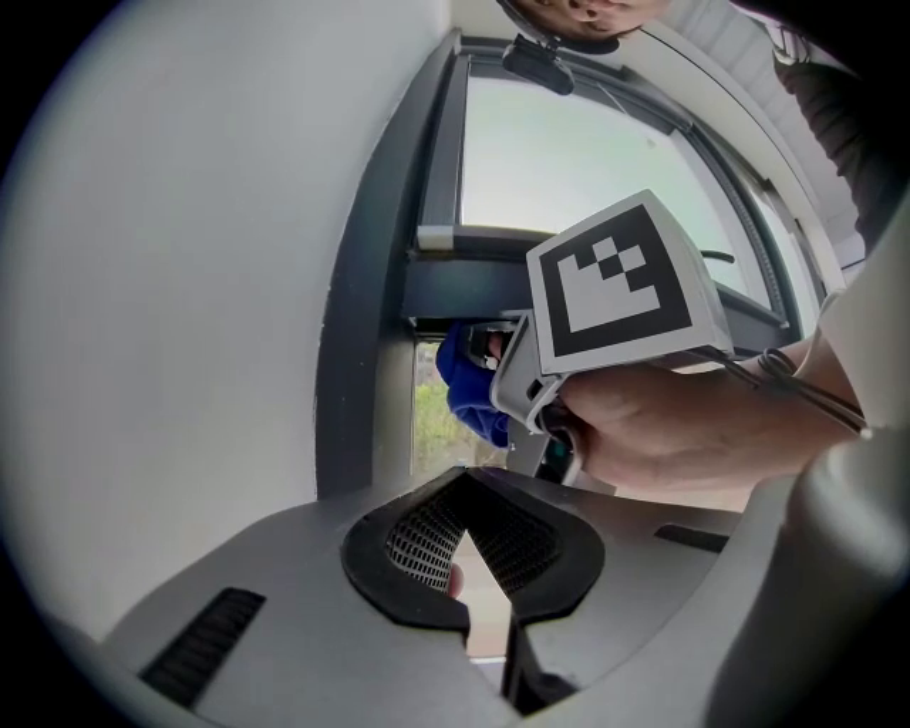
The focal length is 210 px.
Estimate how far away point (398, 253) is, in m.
0.164
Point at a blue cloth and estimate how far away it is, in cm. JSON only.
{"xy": [469, 383], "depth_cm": 20.8}
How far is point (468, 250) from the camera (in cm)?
19.9
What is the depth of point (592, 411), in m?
0.116
